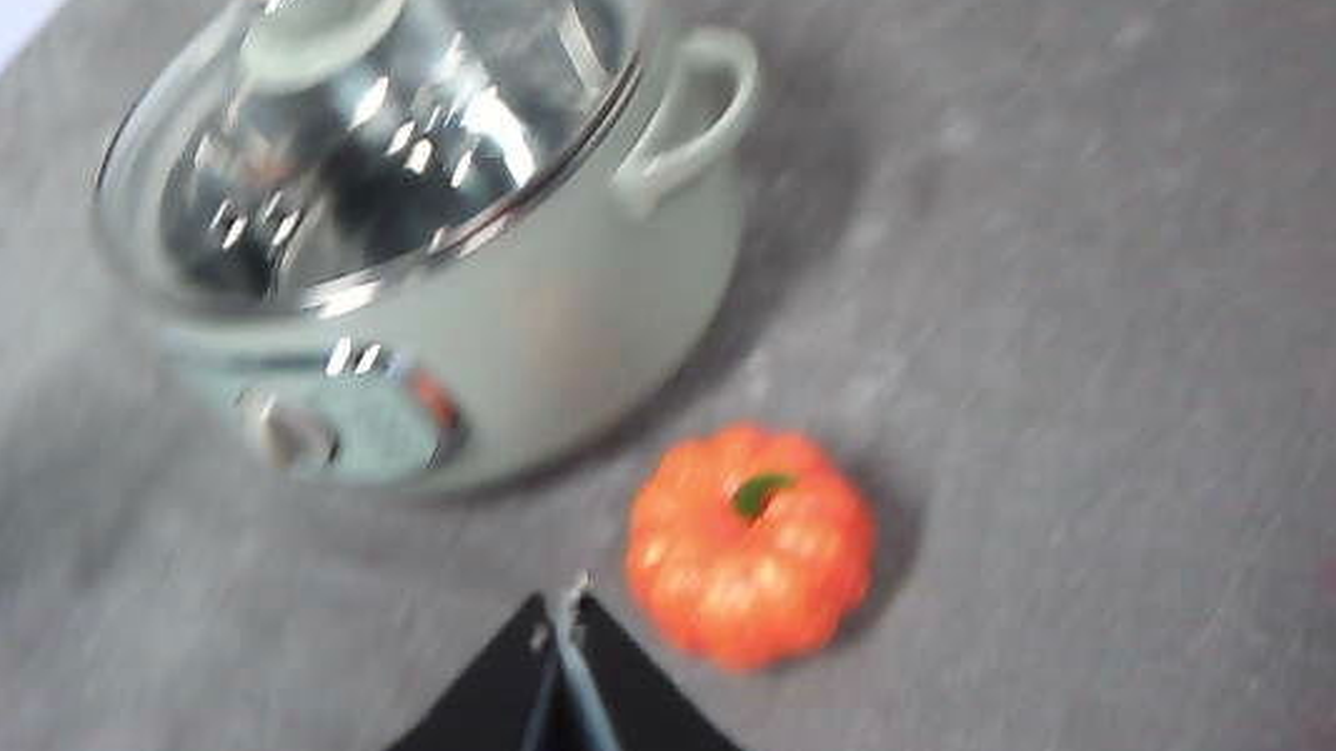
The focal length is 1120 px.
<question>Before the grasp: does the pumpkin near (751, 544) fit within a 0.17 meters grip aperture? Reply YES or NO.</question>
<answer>YES</answer>
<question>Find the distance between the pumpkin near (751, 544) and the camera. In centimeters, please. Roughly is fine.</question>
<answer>The pumpkin near (751, 544) has a depth from the camera of 36 centimeters.</answer>
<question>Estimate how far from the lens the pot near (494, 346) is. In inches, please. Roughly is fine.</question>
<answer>Relative to the camera, the pot near (494, 346) sits at a depth of 15 inches.</answer>
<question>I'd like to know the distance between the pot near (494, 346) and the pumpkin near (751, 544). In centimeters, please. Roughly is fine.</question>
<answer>The direct distance between the pot near (494, 346) and the pumpkin near (751, 544) works out to 11 centimeters.</answer>
